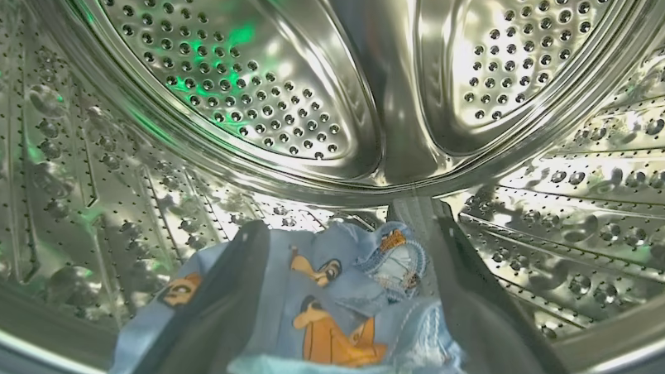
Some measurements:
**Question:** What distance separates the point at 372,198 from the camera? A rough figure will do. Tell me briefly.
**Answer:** Close to 419 mm.

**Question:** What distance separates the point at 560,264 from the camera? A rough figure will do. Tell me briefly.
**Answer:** Close to 283 mm.

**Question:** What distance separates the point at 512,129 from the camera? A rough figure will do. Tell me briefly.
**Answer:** Close to 384 mm.

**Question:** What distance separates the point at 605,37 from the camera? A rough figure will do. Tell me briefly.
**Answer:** Close to 326 mm.

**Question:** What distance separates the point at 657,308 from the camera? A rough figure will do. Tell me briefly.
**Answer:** Close to 137 mm.

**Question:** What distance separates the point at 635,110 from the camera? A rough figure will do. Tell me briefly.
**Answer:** Close to 292 mm.

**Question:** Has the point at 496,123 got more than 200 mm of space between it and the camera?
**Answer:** Yep.

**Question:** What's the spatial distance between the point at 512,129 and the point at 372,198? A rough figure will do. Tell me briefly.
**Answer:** Close to 155 mm.

